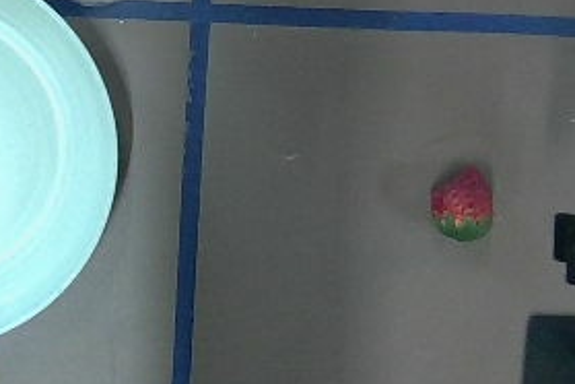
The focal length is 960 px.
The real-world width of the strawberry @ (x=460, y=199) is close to 3.2 cm.
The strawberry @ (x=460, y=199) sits 48.5 cm from the camera.
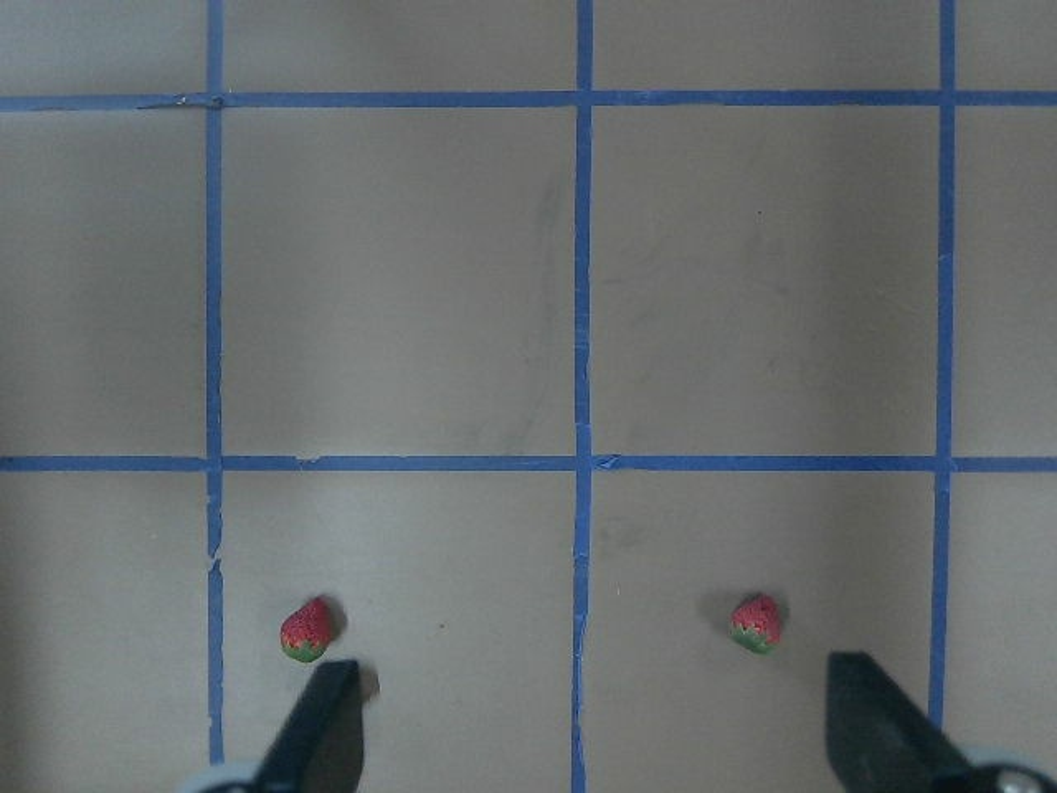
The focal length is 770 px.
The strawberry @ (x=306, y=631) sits 48.1 cm from the camera.
